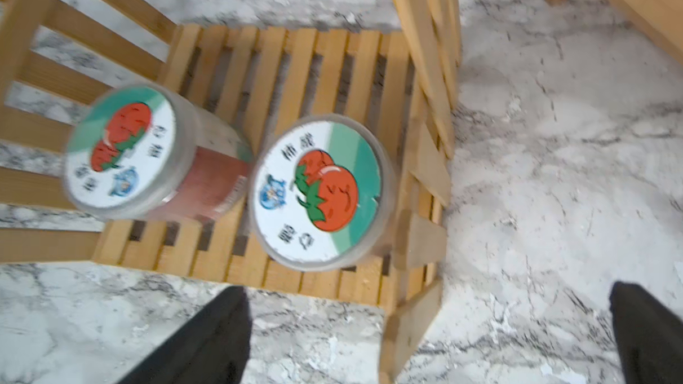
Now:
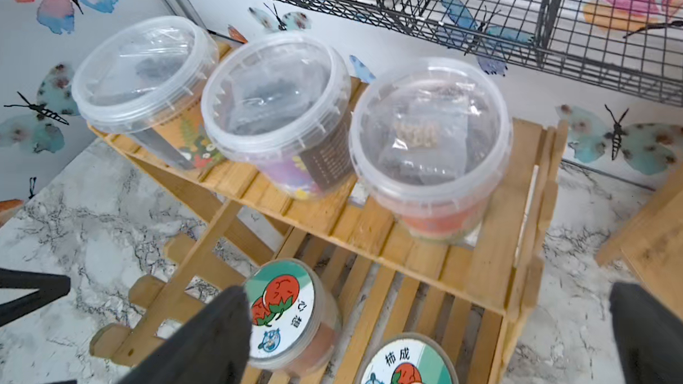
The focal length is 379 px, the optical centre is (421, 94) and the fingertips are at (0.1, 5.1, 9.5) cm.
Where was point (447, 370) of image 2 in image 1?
[365, 140]
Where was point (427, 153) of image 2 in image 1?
out of view
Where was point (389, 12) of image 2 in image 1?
out of view
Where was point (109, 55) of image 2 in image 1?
out of view
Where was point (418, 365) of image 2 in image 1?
[327, 148]
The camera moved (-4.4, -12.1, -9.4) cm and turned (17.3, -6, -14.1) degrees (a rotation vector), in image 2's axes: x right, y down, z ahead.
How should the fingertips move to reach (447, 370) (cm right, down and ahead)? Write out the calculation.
In image 1: (365, 140)
Lens distortion: small, but non-square pixels can throw off triangulation
Depth by eye ≈ 30.3 cm
Right of the camera ≈ 2.1 cm
Down from the camera ≈ 20.6 cm
From the fingertips = (right, down, depth) - fingertips = (2.1, 20.6, 30.3) - (0.1, 5.1, 9.5) = (2.0, 15.5, 20.8) cm
Between the fingers? no
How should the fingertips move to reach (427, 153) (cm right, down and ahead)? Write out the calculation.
In image 1: out of view, so can't triangulate
Depth by eye ≈ 15.6 cm
Right of the camera = (x - centre x) · depth / focal length = (427 - 421) · 15.6 / 379 = 0.2 cm
Down from the camera = (y - centre y) · depth / focal length = (153 - 94) · 15.6 / 379 = 2.4 cm
From the fingertips = (right, down, depth) - fingertips = (0.2, 2.4, 15.6) - (0.1, 5.1, 9.5) = (0.1, -2.7, 6.1) cm
Between the fingers? no
